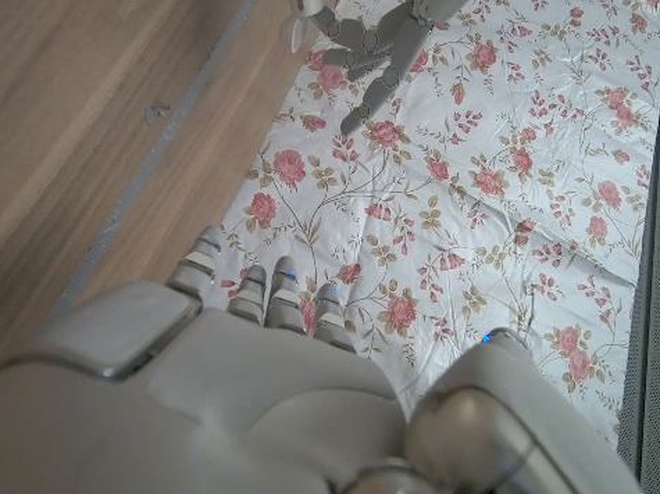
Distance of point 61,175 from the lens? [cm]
Close to 18.4 centimeters.
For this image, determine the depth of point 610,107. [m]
I'd estimate 0.785 meters.
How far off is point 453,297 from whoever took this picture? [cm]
Point 453,297 sits about 61.3 centimeters away.
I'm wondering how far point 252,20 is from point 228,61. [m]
I get 0.056 meters.
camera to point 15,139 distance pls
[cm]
It's about 15.0 centimeters away.
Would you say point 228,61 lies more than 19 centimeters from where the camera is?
Yes
